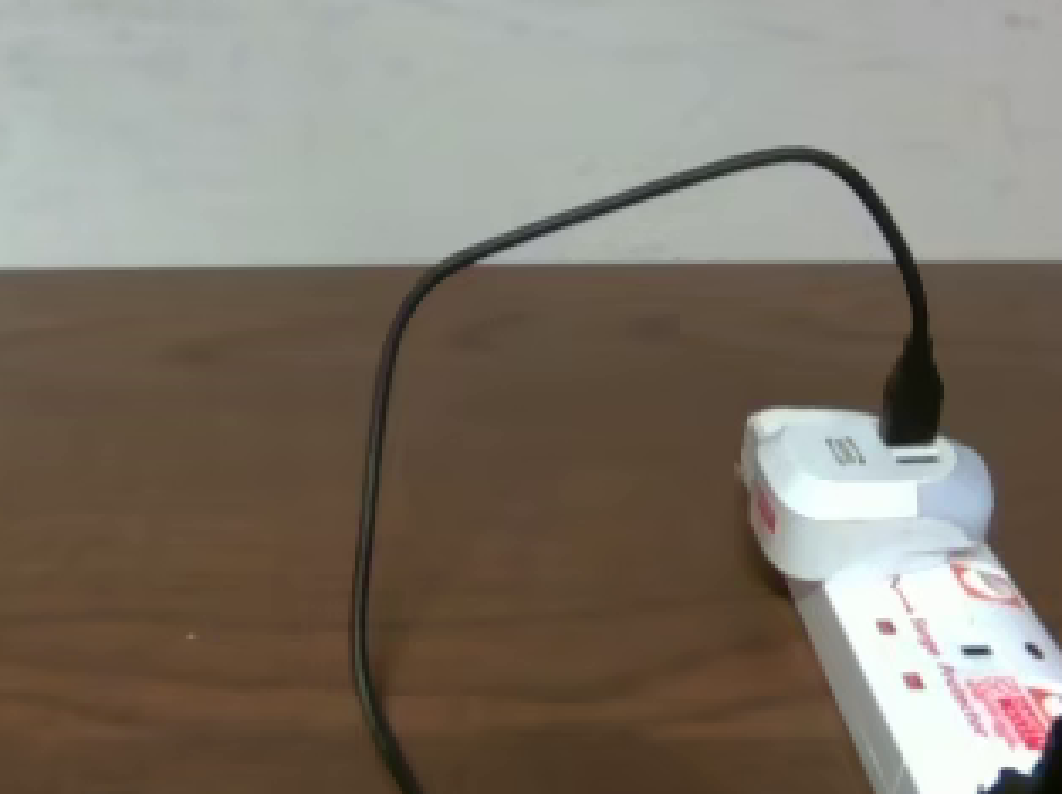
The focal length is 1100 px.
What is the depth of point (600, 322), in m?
0.54
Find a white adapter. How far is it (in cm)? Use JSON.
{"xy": [955, 680], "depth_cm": 29.7}
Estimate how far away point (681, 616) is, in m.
0.35
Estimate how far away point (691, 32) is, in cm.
55.4
